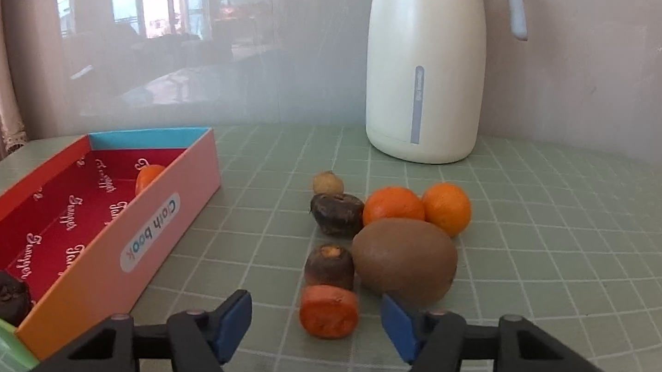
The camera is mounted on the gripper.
Operator: Is the dark dried fruit @ (336, 213) too wide to go between the gripper's fingers at their full opening of 2 centimeters? Answer yes or no.
Robot: Yes
Operator: with the dark dried fruit @ (336, 213) as reference, is the white thermos jug up or down in the image
Robot: up
